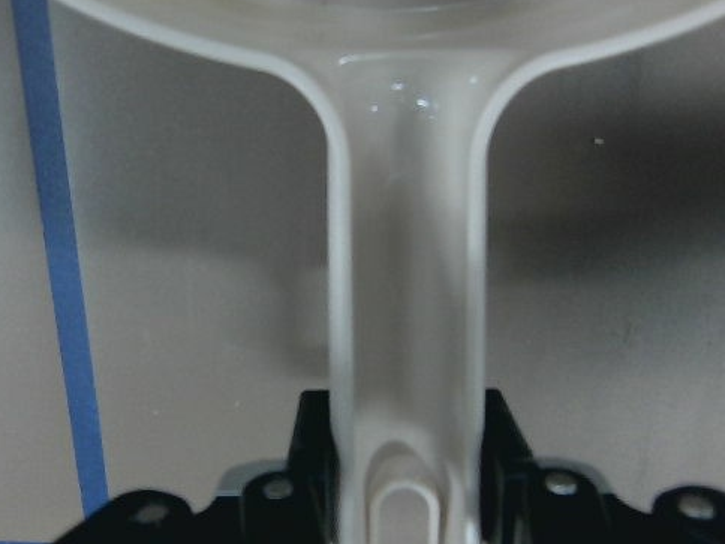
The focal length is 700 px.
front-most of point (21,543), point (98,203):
Point (98,203).
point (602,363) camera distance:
22.5 cm.
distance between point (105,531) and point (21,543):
18.5 cm.
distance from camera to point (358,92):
15.9 cm.
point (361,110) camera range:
16.0 cm.
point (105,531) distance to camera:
9.9 cm.
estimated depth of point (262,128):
19.8 cm.
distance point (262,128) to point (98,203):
5.5 cm.
